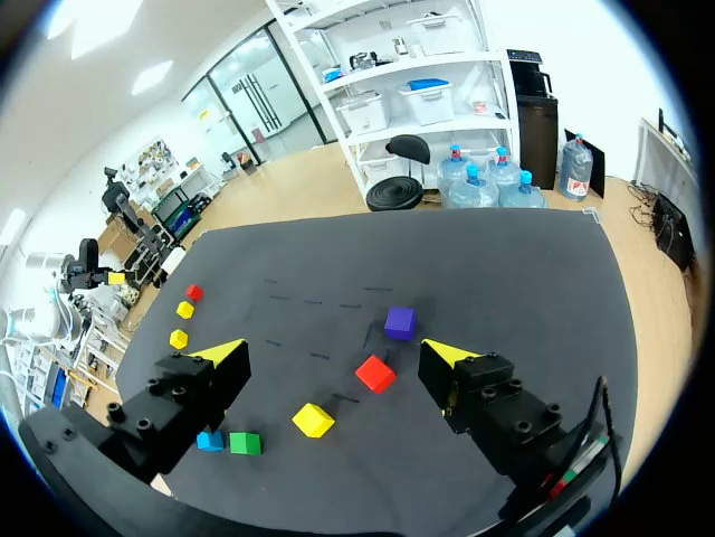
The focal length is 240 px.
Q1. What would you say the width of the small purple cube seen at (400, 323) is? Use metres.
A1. 0.036 metres

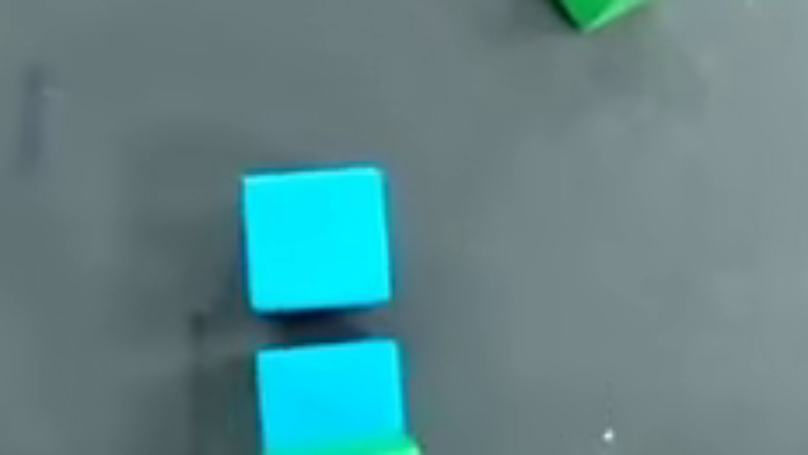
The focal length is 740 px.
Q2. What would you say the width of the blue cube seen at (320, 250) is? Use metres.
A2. 0.031 metres

